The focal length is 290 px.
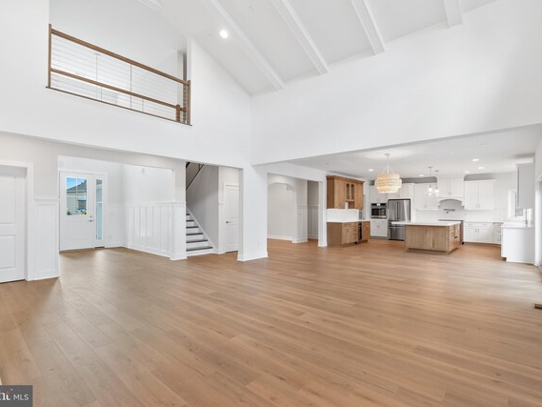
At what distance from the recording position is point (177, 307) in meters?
3.75

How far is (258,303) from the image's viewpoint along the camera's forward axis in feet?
12.8

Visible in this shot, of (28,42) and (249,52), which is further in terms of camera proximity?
(249,52)

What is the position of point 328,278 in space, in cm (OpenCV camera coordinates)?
(106, 140, 530)

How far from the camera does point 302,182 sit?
11.8m

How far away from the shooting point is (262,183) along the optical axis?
7629 millimetres

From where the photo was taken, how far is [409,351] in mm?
2588

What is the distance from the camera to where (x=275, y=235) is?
12.2 m

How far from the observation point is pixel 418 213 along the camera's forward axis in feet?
40.3

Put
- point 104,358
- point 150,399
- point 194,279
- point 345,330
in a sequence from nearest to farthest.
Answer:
1. point 150,399
2. point 104,358
3. point 345,330
4. point 194,279

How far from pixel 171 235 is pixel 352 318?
539 cm

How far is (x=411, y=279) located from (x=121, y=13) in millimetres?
7762

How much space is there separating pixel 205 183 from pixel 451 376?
7.63 metres

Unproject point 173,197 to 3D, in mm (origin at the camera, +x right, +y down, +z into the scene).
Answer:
(-2497, -146, 7348)

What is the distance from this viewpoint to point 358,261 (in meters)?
7.10

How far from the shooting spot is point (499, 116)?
12.7 ft

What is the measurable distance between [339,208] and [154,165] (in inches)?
252

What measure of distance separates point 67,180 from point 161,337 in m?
8.07

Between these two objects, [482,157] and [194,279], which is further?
[482,157]

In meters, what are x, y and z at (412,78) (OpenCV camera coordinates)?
(2.30, -2.02, 4.63)

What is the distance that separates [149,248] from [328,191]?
6.25 metres

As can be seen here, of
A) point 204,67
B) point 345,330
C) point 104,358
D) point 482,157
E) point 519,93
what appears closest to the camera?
point 104,358

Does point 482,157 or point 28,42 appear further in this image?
point 482,157
